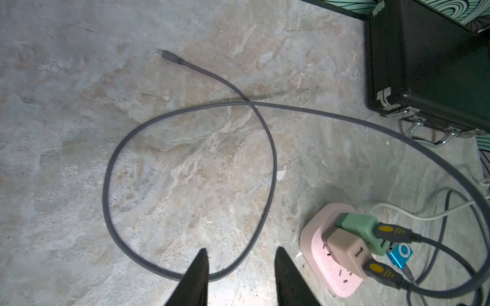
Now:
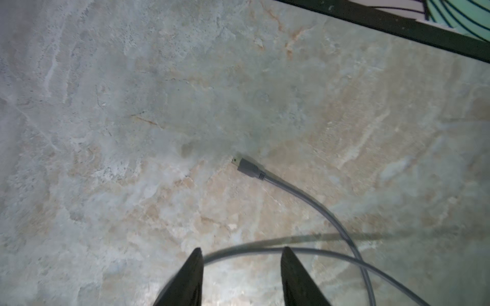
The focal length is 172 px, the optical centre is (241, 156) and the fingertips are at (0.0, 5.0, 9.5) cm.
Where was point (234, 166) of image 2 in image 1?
[160, 58]
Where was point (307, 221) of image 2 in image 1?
[219, 91]
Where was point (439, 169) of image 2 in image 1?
[291, 57]
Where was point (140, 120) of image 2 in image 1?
[78, 28]
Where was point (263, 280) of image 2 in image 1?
[196, 131]
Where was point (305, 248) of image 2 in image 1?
[220, 106]
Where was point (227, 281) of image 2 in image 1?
[169, 135]
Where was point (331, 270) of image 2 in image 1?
[240, 120]
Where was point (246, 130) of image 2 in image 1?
[164, 35]
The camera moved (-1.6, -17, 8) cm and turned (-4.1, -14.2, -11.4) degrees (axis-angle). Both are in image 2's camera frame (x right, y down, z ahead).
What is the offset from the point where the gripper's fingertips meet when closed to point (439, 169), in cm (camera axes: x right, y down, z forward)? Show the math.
Same point in image 1: (291, 57)
Lens distortion: small, but non-square pixels can throw off triangulation
Depth by eye ≈ 17.8 cm
Right of the camera = (x − centre x) × depth ÷ focal length = (439 − 241) × 17.8 ÷ 172 = 20.5 cm
Down from the camera = (y − centre y) × depth ÷ focal length = (169 − 156) × 17.8 ÷ 172 = 1.3 cm
Offset = (right, down, depth) − fingertips = (20.5, 1.3, 17.8) − (0.0, 5.0, 9.5) = (20.5, -3.7, 8.3) cm
Between the fingers? no
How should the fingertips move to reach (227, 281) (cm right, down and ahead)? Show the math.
Same point in image 1: (169, 135)
Lens distortion: small
Without the rotation = (169, 135) rotated by (4.1, 14.2, 11.4) degrees = (221, 115)
Disparity in y = 115 − 281 = -166 px
Pixels from centre = 115 − 156 = -41 px
Depth = (focal length × move down − pixels from centre × move ahead) ÷ disparity = (172 × (-17) − (-41) × 8) ÷ (-166) = (-2924 − (-328)) ÷ (-166) = -2596 ÷ (-166) = 15.6 cm
Right of the camera ≈ -1.3 cm
Down from the camera ≈ 10.6 cm
Offset = (right, down, depth) − fingertips = (-1.3, 10.6, 15.6) − (0.0, 5.0, 9.5) = (-1.3, 5.6, 6.1) cm
Between the fingers? no
